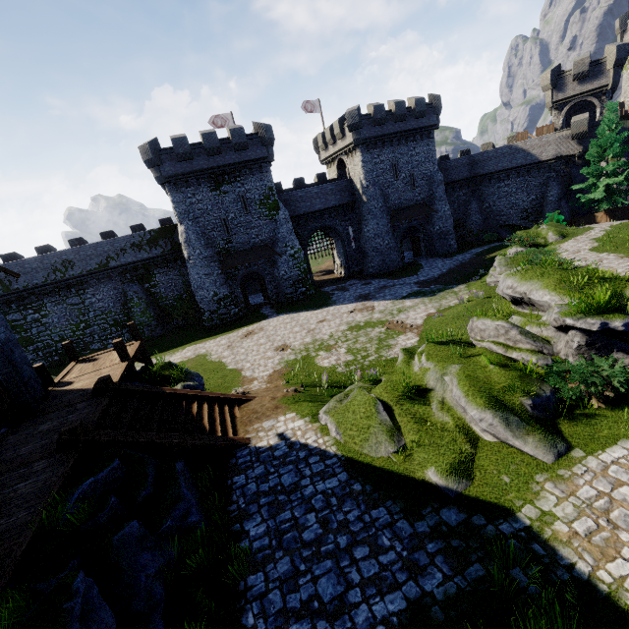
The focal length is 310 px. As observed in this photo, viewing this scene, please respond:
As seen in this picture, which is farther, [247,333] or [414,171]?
[414,171]

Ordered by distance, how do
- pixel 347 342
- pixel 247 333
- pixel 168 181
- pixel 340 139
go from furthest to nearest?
pixel 340 139
pixel 168 181
pixel 247 333
pixel 347 342

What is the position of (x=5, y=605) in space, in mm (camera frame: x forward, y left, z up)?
(4410, 4334, -4086)

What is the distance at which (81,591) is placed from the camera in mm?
4477

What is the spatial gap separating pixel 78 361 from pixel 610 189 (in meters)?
44.1

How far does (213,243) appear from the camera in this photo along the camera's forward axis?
1214 inches

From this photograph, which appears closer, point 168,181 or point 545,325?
point 545,325

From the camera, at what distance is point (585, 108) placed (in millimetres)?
37469

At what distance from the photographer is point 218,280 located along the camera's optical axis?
31.1 meters

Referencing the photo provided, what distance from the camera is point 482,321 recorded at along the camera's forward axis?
11.2 meters

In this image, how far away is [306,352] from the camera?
20031 mm

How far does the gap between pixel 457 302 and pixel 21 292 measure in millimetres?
37537

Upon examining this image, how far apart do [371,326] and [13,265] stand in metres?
31.9

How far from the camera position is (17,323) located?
97.1 ft

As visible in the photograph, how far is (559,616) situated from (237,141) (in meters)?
33.1

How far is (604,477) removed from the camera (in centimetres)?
626

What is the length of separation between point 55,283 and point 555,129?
5637 cm

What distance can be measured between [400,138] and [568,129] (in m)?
17.2

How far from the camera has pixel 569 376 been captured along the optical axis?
27.0ft

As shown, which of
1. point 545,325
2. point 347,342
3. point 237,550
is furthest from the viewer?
point 347,342

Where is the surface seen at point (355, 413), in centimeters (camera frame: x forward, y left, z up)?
(946, -123, -297)

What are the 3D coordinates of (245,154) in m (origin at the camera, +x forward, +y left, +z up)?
(29.52, 6.50, 14.99)

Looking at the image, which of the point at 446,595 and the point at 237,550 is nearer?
the point at 446,595
